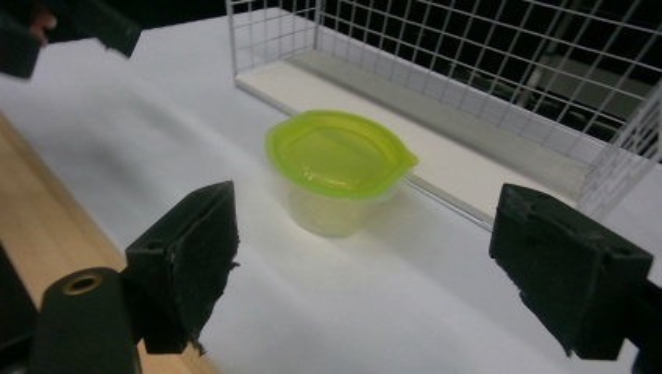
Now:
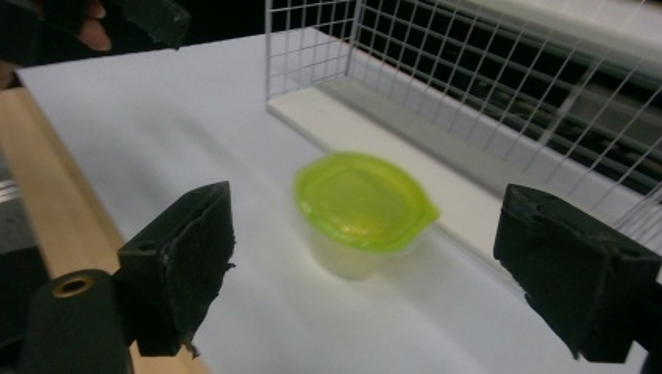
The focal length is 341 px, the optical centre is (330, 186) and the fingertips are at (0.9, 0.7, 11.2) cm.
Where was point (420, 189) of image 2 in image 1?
[396, 140]
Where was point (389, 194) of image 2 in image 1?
[365, 146]
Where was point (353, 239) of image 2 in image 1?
[331, 189]
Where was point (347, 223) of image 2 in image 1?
[324, 176]
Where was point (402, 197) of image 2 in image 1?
[378, 148]
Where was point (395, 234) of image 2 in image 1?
[374, 182]
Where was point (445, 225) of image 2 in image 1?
[422, 177]
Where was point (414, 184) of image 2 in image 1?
[390, 137]
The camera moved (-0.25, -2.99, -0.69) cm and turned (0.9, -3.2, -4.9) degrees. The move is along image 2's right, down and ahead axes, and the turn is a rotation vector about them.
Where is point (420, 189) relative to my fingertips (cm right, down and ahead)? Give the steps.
Match in image 1: (396, 140)
Lens distortion: small
With the camera's turn undone = (396, 140) rotated by (-0.9, 3.2, 4.9) degrees = (419, 152)
Disparity in y = 152 - 189 = -37 px
Pixels from centre = 152 - 186 = -34 px
Depth = (focal length × move down - pixels from centre × move ahead) / disparity = (341 × (-2.99) - (-34) × (-0.69)) / (-37) = (-1019.59 - 23.46) / (-37) = -1043.05 / (-37) = 28.2 cm
Right of the camera = (x - centre x) × depth / focal length = (420 - 330) × 28.2 / 341 = 7.4 cm
Down from the camera = (y - centre y) × depth / focal length = (189 - 186) × 28.2 / 341 = 0.2 cm
From the fingertips = (right, down, depth) - fingertips = (7.4, 0.2, 28.2) - (0.9, 0.7, 11.2) = (6.5, -0.5, 17.0) cm
Would the fingertips close on that exact spot? no
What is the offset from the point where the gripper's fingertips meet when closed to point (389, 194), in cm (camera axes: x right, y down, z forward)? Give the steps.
Match in image 1: (365, 146)
Lens distortion: small
With the camera's turn undone = (365, 146) rotated by (-0.9, 3.2, 4.9) degrees = (387, 155)
Disparity in y = 155 - 194 = -39 px
Pixels from centre = 155 - 186 = -31 px
Depth = (focal length × move down - pixels from centre × move ahead) / disparity = (341 × (-2.99) - (-31) × (-0.69)) / (-39) = (-1019.59 - 21.39) / (-39) = -1040.98 / (-39) = 26.7 cm
Right of the camera = (x - centre x) × depth / focal length = (389 - 330) × 26.7 / 341 = 4.6 cm
Down from the camera = (y - centre y) × depth / focal length = (194 - 186) × 26.7 / 341 = 0.6 cm
From the fingertips = (right, down, depth) - fingertips = (4.6, 0.6, 26.7) - (0.9, 0.7, 11.2) = (3.7, -0.1, 15.5) cm
Would the fingertips close on that exact spot? no
